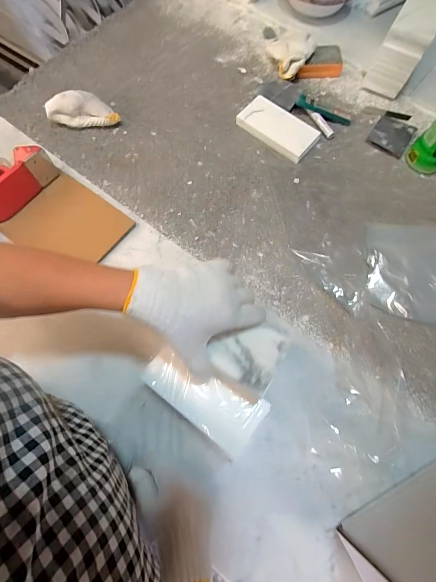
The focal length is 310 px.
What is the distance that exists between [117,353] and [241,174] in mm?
384

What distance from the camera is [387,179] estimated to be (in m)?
0.594

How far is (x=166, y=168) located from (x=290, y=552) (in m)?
0.605

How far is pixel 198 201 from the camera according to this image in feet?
1.845

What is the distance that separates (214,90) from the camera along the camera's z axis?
0.645 m

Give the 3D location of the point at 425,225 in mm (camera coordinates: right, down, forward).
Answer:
(368, -116, 555)

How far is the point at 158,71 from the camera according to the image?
0.663m

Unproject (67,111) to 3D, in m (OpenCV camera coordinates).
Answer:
(-0.285, -0.339, 0.590)

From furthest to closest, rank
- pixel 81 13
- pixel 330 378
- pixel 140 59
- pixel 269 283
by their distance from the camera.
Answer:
pixel 81 13, pixel 140 59, pixel 269 283, pixel 330 378

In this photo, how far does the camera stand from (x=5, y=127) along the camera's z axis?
0.594 metres

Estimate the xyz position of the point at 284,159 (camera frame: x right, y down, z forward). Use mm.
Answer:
(127, -252, 597)

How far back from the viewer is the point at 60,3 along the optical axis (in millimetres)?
1346

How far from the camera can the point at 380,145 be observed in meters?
0.619

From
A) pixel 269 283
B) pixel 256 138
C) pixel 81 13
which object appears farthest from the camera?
pixel 81 13

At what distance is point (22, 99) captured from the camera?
0.631 m

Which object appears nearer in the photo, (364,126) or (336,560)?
(336,560)

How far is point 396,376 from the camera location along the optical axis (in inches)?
18.41

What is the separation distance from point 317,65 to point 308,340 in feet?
1.916

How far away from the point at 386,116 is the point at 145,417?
728mm

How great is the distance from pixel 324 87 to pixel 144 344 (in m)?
0.645

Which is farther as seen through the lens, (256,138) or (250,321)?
(256,138)

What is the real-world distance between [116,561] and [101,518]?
2.4cm

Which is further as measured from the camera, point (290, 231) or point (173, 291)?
point (290, 231)
